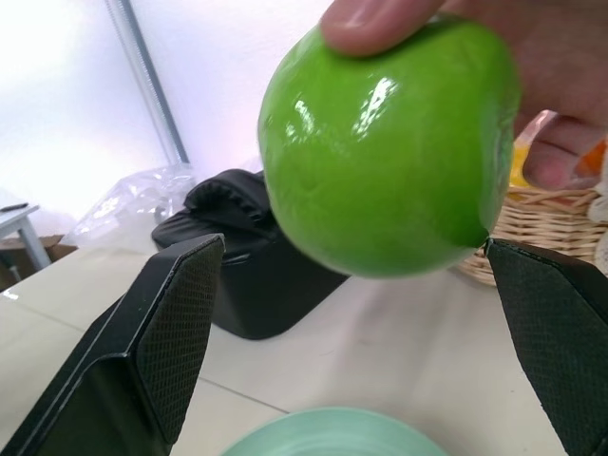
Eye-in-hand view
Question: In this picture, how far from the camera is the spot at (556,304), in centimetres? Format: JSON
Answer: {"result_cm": 7.2}

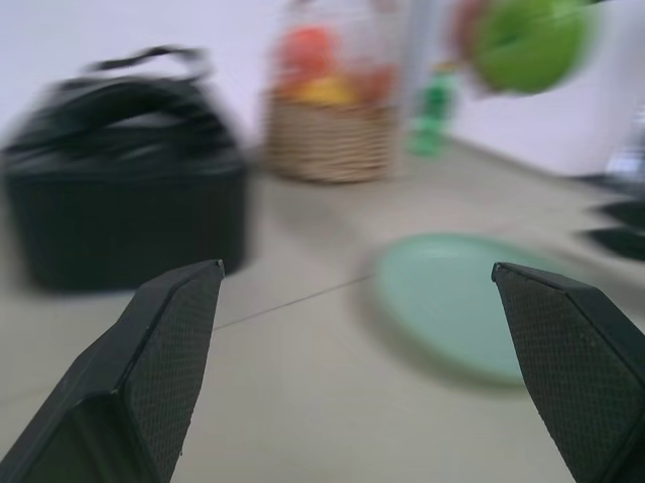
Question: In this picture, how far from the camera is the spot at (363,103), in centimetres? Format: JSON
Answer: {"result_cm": 53.8}

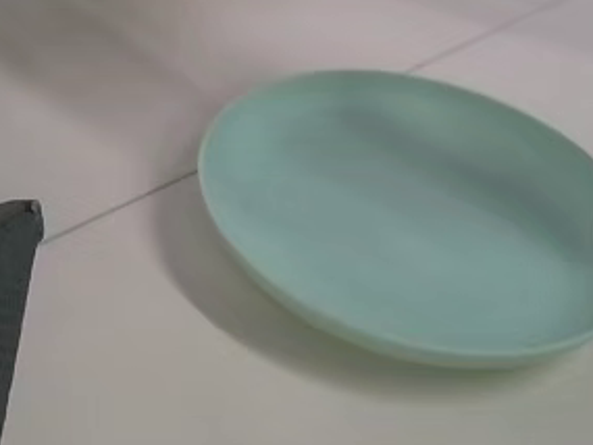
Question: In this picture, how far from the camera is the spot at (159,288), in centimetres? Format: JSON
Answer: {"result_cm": 31.6}

